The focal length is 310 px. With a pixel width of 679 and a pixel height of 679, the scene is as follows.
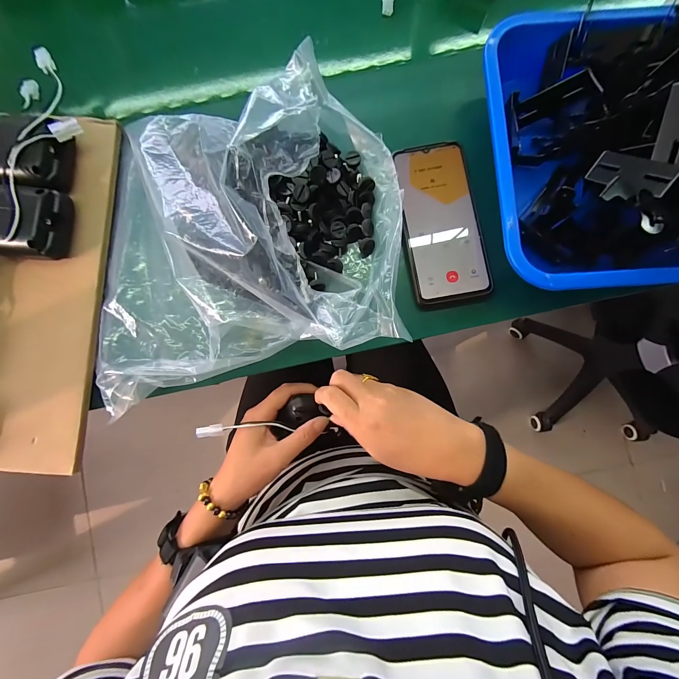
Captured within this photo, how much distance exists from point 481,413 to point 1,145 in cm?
117.7

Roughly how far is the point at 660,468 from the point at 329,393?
1319mm

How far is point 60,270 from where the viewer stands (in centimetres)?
30.6

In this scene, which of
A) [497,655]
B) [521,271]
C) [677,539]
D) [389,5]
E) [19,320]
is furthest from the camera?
[677,539]

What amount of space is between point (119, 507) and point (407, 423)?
1.334 metres

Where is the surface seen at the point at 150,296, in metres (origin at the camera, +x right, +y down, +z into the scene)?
(-0.186, -0.042, 0.306)

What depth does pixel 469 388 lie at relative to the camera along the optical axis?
1073mm

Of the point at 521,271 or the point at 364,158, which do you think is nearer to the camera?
the point at 521,271

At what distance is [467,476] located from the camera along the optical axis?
0.265 m

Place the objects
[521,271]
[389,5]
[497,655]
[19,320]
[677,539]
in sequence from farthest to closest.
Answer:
[677,539] > [389,5] > [19,320] > [521,271] > [497,655]

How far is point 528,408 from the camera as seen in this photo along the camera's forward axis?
103.6 centimetres

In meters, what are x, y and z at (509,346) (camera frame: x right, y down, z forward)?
(0.573, 0.023, 1.053)

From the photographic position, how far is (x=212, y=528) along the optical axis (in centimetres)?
30.1

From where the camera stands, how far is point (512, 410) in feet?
3.437

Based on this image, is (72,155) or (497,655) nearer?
(497,655)

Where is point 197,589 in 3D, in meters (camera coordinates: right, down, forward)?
(-0.100, 0.176, 0.220)

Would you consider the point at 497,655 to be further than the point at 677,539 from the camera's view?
No

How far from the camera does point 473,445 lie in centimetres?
26.7

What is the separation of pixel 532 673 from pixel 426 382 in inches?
15.93

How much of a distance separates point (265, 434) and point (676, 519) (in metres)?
1.406

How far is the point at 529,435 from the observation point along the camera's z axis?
1.026 m

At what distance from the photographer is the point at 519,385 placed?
3.441 feet

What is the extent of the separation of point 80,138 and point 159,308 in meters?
0.183
